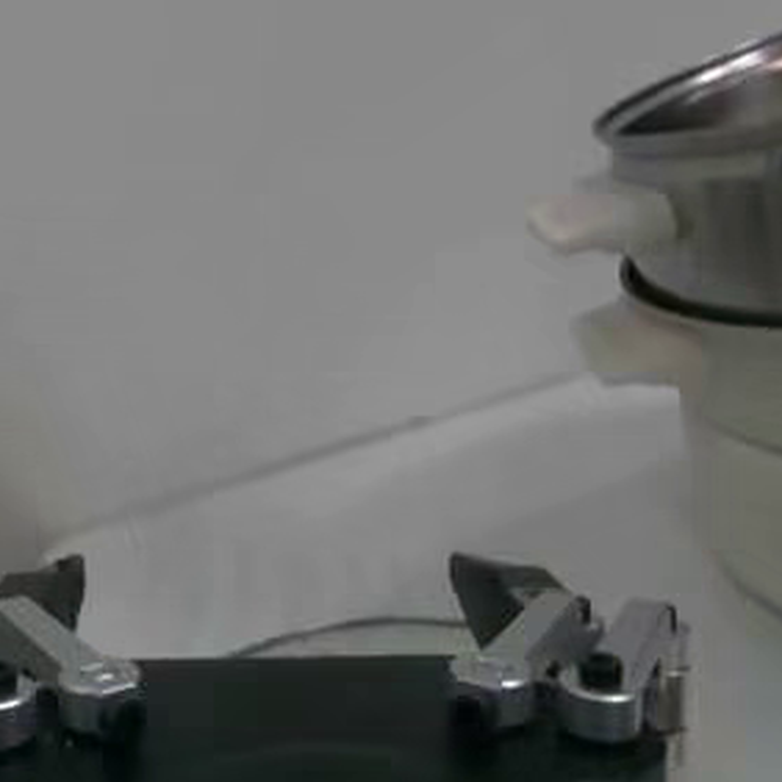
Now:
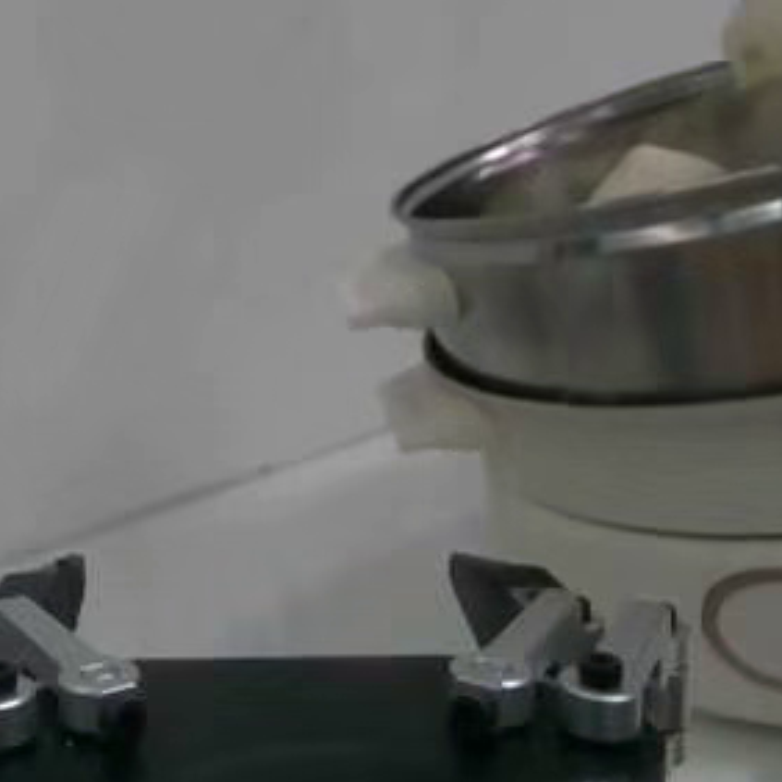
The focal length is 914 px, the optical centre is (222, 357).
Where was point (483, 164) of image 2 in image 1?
[695, 88]
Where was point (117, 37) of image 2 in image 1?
out of view
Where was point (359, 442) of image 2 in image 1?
[520, 396]
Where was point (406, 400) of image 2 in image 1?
[605, 335]
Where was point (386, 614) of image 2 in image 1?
[561, 564]
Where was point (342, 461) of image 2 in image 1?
[503, 415]
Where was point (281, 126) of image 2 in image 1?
[449, 65]
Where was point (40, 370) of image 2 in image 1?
[196, 315]
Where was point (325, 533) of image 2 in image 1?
[489, 484]
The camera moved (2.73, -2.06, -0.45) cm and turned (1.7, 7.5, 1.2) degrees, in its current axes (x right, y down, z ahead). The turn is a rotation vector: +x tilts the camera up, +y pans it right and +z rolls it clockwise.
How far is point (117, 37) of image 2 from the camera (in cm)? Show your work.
Same point in image 1: out of view, so can't triangulate
Depth ≈ 65.5 cm
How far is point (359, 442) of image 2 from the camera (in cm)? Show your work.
Same point in image 1: (520, 396)
Lens distortion: small
With the camera's turn undone = (520, 396) rotated by (-1.7, -7.5, -1.2) degrees = (394, 417)
Shift in x = 394 - 359 = 35 px
Pixels from centre = 394 - 222 = 172 px
Depth = (focal length · move right - pixels from centre · move ahead) / shift = (914 · 2.73 - 172 · (-0.45)) / 35 = (2495.22 - (-77.4)) / 35 = 2572.62 / 35 = 73.5 cm
